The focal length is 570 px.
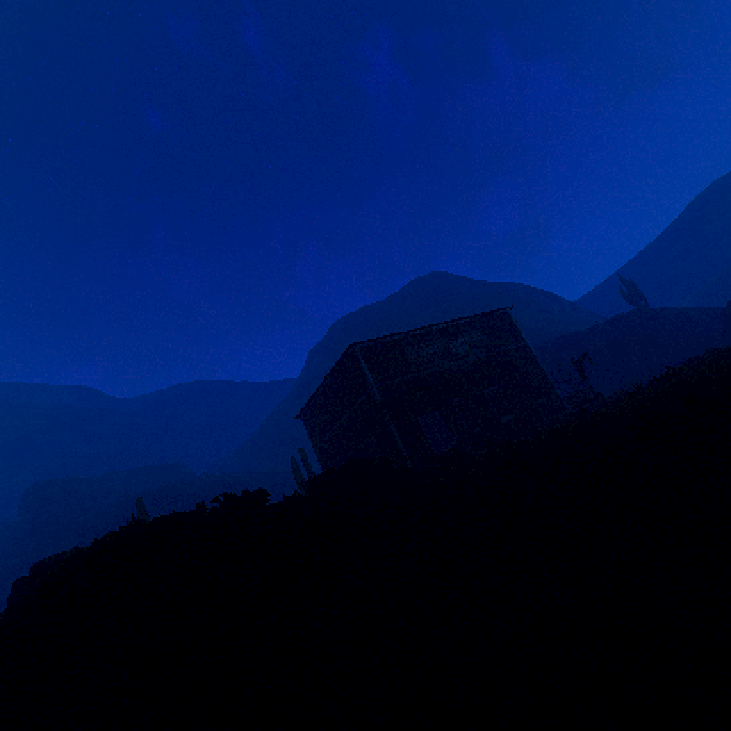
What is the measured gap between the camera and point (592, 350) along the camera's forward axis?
45.0m

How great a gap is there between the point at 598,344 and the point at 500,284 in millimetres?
29840

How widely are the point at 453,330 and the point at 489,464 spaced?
12294 millimetres

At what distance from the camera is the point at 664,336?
44346 millimetres

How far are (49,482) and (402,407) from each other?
165 feet

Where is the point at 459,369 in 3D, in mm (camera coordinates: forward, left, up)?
(27700, -4486, -110)

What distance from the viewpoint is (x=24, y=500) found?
58.0 m

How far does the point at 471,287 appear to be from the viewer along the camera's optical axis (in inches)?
2959

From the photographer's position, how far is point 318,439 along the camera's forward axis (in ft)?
102

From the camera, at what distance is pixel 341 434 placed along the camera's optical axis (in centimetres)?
2876

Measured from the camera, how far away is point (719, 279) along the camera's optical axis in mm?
75376

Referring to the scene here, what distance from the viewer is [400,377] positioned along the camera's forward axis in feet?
85.8

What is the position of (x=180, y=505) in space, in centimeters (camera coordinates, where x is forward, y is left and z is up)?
(5104, 1586, -1172)

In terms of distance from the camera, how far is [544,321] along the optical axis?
61.5 m

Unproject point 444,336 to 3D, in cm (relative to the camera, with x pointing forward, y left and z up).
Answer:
(2835, -392, 155)

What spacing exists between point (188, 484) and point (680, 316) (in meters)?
45.3
